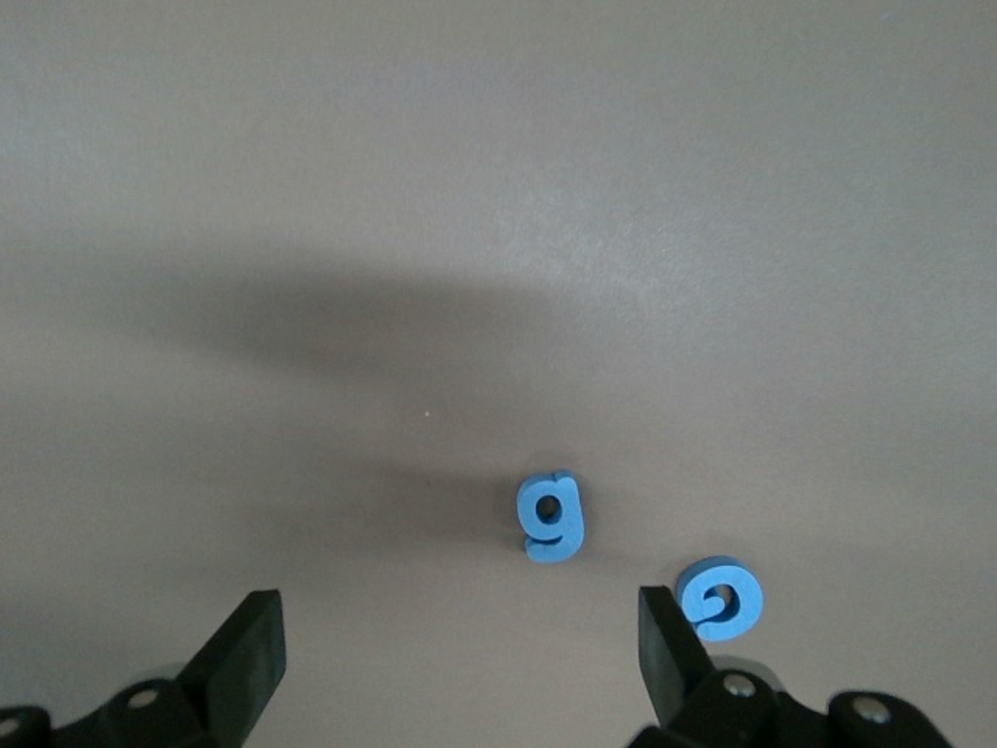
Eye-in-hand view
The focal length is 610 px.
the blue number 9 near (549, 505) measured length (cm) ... 3.4
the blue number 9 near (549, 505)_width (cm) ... 2.3
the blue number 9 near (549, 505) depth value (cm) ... 23.1
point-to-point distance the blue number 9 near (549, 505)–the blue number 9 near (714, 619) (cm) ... 7.9
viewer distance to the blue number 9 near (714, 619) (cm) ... 23.4
